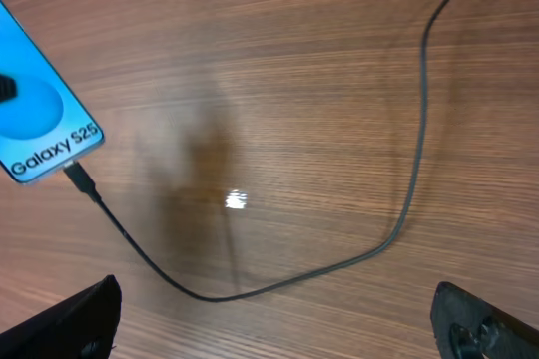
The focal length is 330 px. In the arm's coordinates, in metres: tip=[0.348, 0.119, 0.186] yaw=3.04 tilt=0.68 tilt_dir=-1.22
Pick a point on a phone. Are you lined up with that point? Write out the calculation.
Phone: at (30, 120)
Going straight down, the gripper lands at: (352, 256)
Error right in the image ≈ -0.206 m
Error up in the image ≈ 0.097 m
Image right, in the arm's axes = (cos(yaw), sin(yaw)) = (cos(3.04), sin(3.04)) = (-0.995, 0.101)
Image up, in the arm's axes = (-sin(yaw), cos(yaw)) = (-0.101, -0.995)
Move = error right * image right + error up * image up = -0.206 * (-0.995, 0.101) + 0.097 * (-0.101, -0.995) = (0.195, -0.117) m
New position = tip + move = (0.348, 0.119) + (0.195, -0.117) = (0.543, 0.002) m
Distance to move = sqrt(0.195^2 + (-0.117)^2) = 0.227 m
Lined up (within 0.02 m)? 0.227 >= 0.02, so no
